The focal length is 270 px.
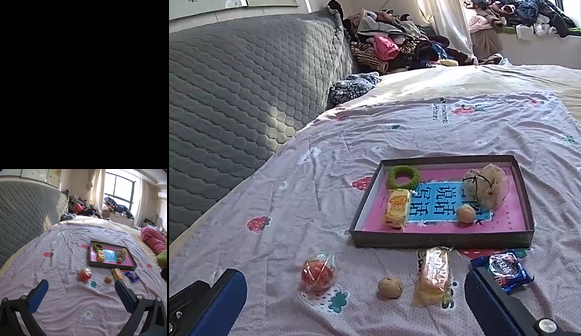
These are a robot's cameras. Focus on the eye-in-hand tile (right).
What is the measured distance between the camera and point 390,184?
21.44 inches

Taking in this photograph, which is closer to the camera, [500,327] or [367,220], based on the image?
[500,327]

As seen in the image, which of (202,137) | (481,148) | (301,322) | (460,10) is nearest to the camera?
(301,322)

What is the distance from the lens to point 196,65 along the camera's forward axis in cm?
68.6

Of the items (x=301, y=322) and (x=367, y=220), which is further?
(x=367, y=220)

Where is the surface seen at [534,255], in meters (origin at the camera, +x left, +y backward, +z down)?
(-0.241, -0.325, 0.123)

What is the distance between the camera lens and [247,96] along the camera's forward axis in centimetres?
88.3

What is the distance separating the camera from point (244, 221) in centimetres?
55.3

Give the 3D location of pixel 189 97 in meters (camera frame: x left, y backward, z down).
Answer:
(0.567, -0.652, -0.235)

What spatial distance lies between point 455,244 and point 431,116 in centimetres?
55.0

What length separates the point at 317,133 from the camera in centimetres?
91.8

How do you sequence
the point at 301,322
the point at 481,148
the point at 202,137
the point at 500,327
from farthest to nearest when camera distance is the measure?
the point at 202,137, the point at 481,148, the point at 301,322, the point at 500,327

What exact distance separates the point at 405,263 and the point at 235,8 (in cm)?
143.6

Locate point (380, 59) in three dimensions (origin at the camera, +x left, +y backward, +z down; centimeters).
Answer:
(-4.6, -179.4, -78.6)

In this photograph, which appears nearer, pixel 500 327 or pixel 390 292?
pixel 500 327

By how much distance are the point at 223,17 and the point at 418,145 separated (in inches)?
45.44

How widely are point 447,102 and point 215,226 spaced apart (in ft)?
2.819

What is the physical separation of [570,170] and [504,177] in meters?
0.190

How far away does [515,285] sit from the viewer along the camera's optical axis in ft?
0.907

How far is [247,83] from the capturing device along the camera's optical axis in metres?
0.890

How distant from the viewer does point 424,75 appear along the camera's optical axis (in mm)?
1540

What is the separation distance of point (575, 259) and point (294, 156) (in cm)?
76.4

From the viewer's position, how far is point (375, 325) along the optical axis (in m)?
0.289
